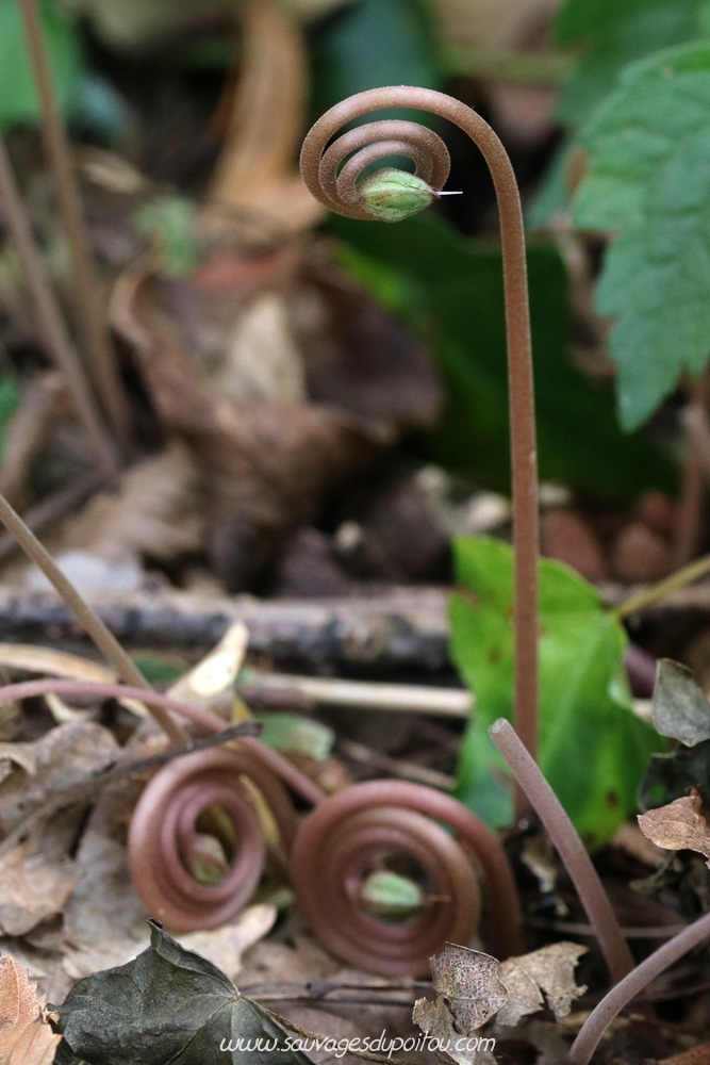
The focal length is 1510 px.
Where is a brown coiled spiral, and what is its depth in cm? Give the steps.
Pixel: (406, 836)
Edge pixels: (293, 851), (518, 902)
Size in pixels = √((518 - 293)² + (902 - 851)²) = 231 px
Physical size ≈ 2.3 cm
Distance from the camera = focal length · physical size / size in pixels = 1510 · 2.3 / 231 = 15.0 cm
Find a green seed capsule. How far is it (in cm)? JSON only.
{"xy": [395, 195], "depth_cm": 12.2}
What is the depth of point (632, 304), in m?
0.170
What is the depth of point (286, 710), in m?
0.176
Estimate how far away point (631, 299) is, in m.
0.170
